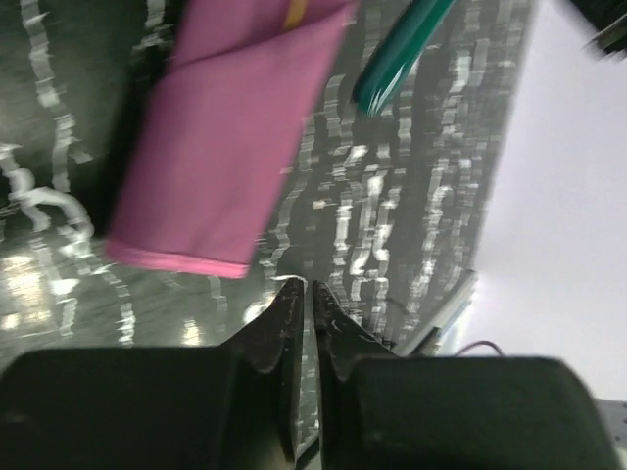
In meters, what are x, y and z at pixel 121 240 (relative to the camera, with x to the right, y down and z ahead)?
(-0.078, 0.001, 0.154)

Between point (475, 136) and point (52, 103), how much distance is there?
503 mm

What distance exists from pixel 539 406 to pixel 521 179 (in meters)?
0.750

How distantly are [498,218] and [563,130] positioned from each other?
7.40 inches

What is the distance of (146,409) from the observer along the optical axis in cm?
3.0

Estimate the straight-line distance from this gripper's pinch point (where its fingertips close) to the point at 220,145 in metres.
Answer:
0.072

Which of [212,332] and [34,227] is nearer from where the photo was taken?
[34,227]

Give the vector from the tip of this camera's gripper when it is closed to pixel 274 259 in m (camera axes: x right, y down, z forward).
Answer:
(-0.025, -0.005, 0.108)

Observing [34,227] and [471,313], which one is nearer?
[34,227]

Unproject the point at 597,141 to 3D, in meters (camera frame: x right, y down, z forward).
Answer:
(0.447, -0.154, 0.599)

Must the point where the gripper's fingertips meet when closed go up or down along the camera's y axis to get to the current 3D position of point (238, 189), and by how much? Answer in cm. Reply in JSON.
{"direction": "up", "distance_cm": 4.2}

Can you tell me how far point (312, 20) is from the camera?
186mm

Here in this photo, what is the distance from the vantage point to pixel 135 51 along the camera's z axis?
0.148m

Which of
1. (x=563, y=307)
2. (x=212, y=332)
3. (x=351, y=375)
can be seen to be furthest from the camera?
(x=563, y=307)

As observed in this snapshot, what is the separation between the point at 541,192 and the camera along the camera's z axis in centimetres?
67.1

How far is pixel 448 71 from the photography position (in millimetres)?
384

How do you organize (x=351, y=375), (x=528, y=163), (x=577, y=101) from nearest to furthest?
(x=351, y=375) < (x=577, y=101) < (x=528, y=163)

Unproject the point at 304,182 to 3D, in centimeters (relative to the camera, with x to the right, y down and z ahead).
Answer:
(-0.7, -3.8, 25.6)

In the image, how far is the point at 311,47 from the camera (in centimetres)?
18.7

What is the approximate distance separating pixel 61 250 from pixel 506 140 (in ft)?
2.278

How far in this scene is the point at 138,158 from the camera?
0.152 meters

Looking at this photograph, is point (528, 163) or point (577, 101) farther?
point (528, 163)

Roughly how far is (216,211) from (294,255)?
10.7 centimetres

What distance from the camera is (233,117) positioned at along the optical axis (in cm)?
16.4

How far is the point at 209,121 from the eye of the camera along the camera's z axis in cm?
15.6

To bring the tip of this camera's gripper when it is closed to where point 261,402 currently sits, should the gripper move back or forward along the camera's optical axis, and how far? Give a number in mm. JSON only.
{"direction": "back", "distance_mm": 105}

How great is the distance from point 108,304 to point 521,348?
864 millimetres
